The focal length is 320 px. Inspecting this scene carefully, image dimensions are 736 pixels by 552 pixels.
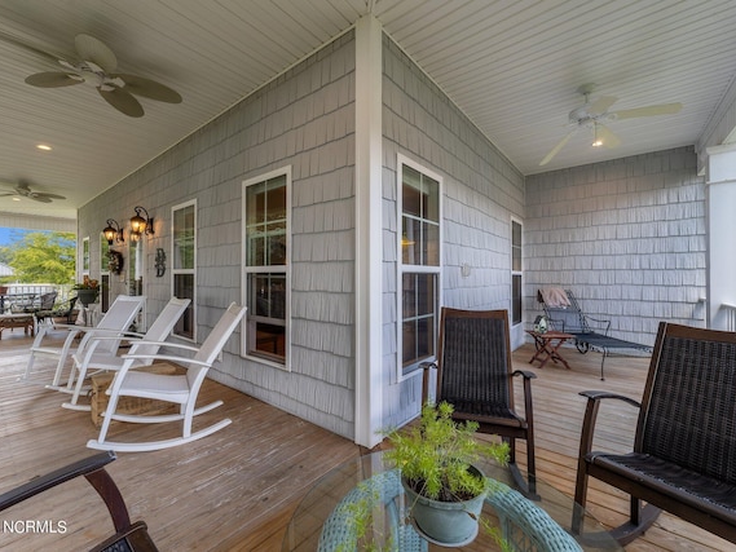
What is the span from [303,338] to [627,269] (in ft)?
18.4

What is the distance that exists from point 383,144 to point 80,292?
25.5 feet

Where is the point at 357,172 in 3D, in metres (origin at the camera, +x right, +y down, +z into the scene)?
(-0.09, -0.82, 2.49)

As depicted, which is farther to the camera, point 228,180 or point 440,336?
point 228,180

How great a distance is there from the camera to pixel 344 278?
2601 millimetres

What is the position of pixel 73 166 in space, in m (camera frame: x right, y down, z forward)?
(-5.52, -2.06, 5.82)

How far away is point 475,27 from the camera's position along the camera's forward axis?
2.61 meters

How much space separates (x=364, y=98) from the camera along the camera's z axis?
247 cm

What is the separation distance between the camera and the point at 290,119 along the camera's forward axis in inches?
121

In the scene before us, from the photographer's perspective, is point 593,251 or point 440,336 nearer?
point 440,336

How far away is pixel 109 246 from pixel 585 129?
9264mm

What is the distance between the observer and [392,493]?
1.29m

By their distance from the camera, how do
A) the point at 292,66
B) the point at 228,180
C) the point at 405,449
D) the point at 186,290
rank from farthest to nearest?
the point at 186,290 → the point at 228,180 → the point at 292,66 → the point at 405,449

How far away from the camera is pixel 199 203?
4287 millimetres

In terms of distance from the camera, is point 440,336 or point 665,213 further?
point 665,213

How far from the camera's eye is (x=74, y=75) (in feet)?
8.62

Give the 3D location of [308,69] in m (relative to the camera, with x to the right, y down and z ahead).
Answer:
(-0.56, -1.92, 2.92)

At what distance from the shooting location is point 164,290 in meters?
5.14

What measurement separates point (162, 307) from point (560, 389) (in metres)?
5.93

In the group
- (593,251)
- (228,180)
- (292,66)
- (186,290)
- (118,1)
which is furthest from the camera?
(593,251)

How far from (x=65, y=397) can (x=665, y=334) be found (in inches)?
203

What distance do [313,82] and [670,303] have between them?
612 cm

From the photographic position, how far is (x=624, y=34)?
2.70 metres
